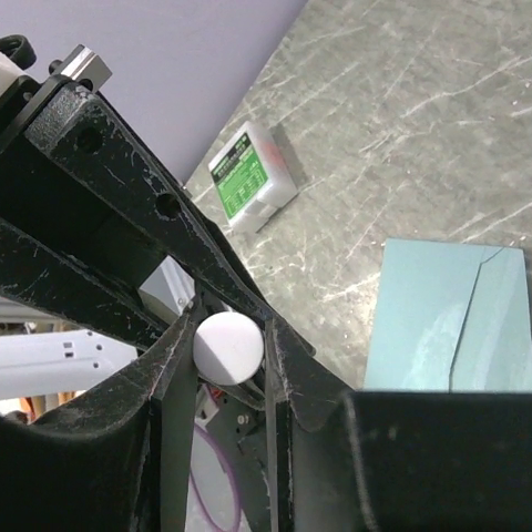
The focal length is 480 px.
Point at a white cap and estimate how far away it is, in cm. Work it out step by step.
Pixel: (229, 340)
Opposite edges: (228, 311), (228, 385)
Apparent size = 385 - 311 = 74 px
Actual size: about 2.0 cm
Distance = focal length * actual size / apparent size = 480 * 2.0 / 74 = 13.0 cm
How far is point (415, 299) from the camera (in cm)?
44.3
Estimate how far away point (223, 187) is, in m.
0.598
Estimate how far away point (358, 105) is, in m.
0.518
